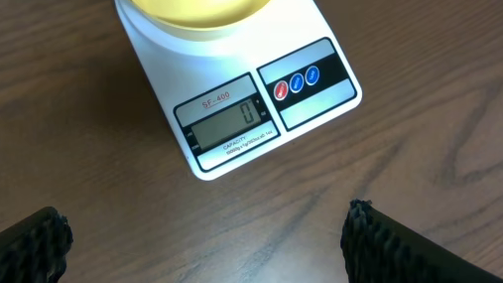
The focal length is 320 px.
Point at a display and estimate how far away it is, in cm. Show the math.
Position in the image: (235, 118)
Edge pixels: (196, 139), (255, 109)
Apparent size = √((255 − 196)² + (139 − 109)²) = 66 px
Physical size ≈ 5.1 cm
Distance = focal length × physical size ÷ apparent size = 320 × 5.1 ÷ 66 = 24.7 cm
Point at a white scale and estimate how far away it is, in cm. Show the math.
Position in the image: (250, 86)
Edge pixels: (153, 88), (316, 6)
Apparent size = √((316 − 153)² + (88 − 6)²) = 182 px
Physical size ≈ 15.1 cm
Distance = focal length × physical size ÷ apparent size = 320 × 15.1 ÷ 182 = 26.5 cm
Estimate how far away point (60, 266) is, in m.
0.093
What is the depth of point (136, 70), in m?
0.274
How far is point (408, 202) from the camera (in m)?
0.258
